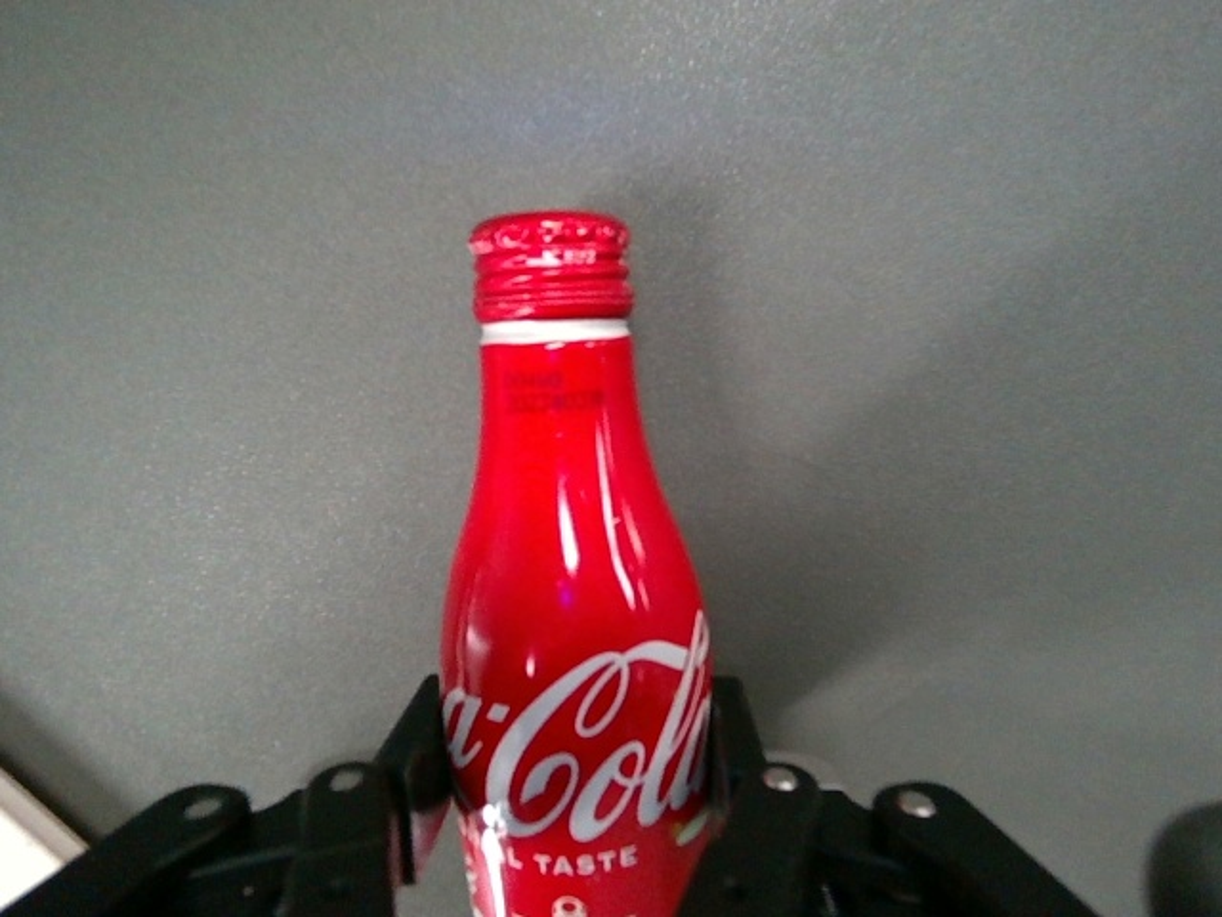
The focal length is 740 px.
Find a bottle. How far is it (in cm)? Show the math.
Pixel: (575, 631)
Endpoints: (453, 564), (690, 564)
Size in the image = 690 - 453 = 237 px
Actual size ~ 4.1 cm
Distance from the camera = focal length * actual size / size in the image = 740 * 4.1 / 237 = 12.8 cm
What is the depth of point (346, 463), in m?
0.165
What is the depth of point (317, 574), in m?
0.170
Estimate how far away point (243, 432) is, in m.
0.165
